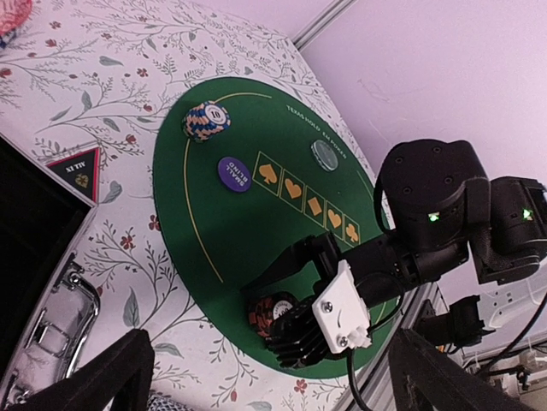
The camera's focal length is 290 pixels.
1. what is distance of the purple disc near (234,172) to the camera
Close to 13 inches.
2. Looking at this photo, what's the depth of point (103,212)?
It's about 9 inches away.
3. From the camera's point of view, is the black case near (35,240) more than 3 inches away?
yes
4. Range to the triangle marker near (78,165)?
9 inches from the camera.
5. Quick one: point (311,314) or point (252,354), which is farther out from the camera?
Point (252,354) is farther.
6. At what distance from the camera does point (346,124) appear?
The depth is 29 inches.
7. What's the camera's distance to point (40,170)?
The depth is 7 inches.
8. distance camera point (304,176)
17 inches, roughly.
